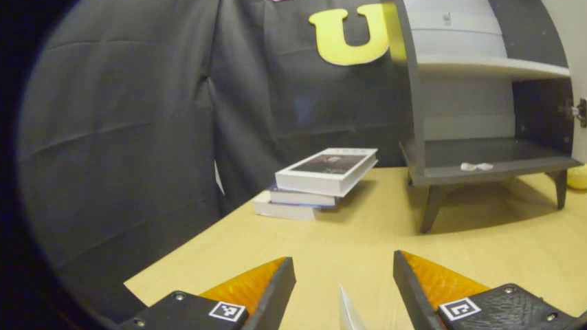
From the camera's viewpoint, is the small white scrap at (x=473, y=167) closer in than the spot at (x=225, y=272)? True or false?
True
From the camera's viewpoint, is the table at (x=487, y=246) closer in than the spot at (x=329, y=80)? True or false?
True
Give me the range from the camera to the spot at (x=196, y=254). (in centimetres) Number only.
41.1
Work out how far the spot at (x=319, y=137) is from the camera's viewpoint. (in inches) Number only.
33.5
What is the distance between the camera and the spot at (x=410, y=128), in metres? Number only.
0.319
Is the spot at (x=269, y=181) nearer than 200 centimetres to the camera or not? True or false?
True
